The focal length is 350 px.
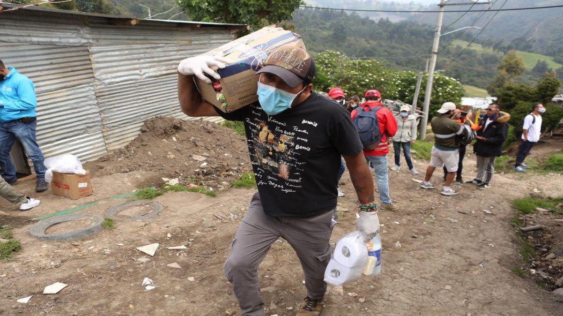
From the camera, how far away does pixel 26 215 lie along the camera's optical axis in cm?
455

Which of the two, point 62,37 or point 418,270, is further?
point 62,37

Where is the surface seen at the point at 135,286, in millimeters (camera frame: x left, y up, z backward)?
(1258, -1109, -3039)

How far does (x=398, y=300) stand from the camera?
312cm

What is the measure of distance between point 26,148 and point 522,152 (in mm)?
11187

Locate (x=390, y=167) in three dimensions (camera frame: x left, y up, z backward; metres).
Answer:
(-2.80, -0.24, -9.03)

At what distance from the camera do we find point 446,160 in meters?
6.38

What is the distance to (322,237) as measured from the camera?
240cm

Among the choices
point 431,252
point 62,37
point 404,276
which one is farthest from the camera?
point 62,37

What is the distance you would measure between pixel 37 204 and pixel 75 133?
6.37ft

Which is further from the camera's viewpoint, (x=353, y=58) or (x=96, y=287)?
(x=353, y=58)

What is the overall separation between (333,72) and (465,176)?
16536mm

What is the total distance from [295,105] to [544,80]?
2492 cm

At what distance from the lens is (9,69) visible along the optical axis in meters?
4.96

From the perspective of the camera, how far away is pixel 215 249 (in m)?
3.82

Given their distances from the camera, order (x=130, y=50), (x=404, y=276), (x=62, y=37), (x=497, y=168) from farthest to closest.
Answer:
(x=497, y=168) → (x=130, y=50) → (x=62, y=37) → (x=404, y=276)

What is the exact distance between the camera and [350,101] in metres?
7.67

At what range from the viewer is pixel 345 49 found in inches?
2840

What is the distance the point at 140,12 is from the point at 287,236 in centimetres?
3776

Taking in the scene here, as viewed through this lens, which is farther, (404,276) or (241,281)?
(404,276)

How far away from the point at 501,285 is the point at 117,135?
6.85 meters

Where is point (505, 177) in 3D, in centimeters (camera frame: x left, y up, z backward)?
(-559, -47, -876)

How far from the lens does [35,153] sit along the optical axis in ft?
16.9
